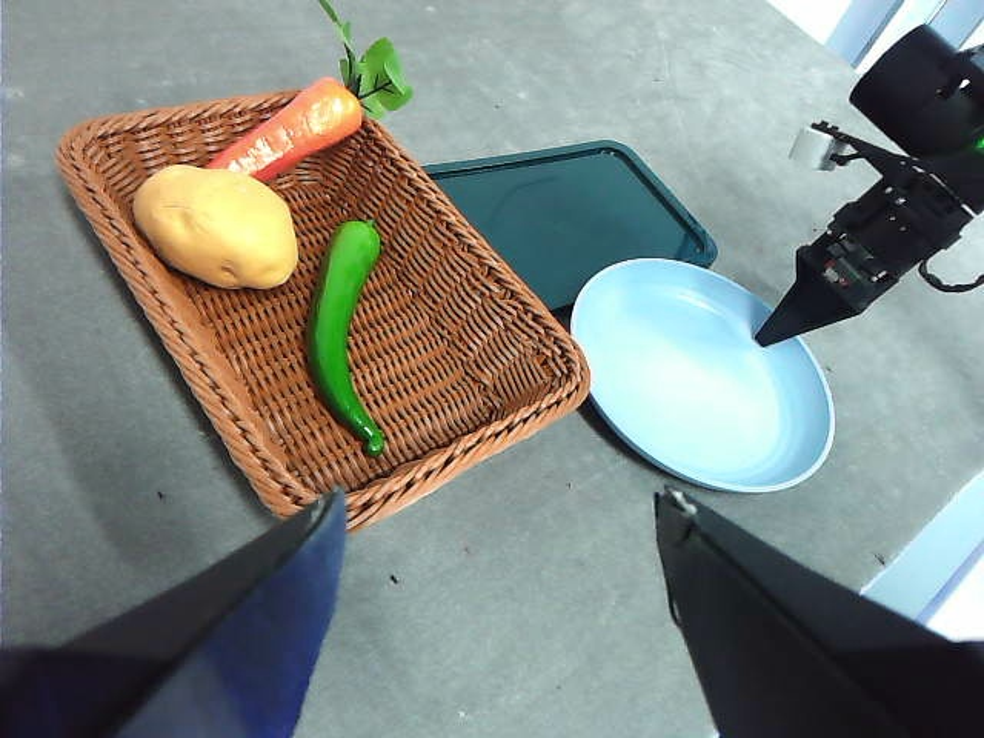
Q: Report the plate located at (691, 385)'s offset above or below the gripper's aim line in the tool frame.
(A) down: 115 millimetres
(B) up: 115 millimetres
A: A
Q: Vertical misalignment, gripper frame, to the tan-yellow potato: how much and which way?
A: up: 11 millimetres
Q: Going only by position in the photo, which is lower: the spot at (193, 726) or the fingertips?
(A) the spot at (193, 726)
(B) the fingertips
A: A
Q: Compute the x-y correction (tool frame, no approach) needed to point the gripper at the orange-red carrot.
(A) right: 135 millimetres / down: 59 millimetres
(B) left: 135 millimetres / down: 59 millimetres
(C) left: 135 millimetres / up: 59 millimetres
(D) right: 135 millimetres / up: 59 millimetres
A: C
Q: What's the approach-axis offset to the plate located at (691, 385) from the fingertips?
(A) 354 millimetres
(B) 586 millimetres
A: A
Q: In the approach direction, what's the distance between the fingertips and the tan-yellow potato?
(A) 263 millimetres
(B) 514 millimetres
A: A
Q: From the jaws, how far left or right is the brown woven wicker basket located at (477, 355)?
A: left: 16 millimetres
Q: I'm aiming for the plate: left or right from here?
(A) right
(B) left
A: A
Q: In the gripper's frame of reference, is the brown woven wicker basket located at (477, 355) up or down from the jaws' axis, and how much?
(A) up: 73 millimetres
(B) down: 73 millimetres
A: B
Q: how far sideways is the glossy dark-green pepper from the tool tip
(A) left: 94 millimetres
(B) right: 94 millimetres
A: A
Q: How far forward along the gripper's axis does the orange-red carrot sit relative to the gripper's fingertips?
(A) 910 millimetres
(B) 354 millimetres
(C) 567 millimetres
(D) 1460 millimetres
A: B
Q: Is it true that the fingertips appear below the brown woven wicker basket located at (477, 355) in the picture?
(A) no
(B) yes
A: B
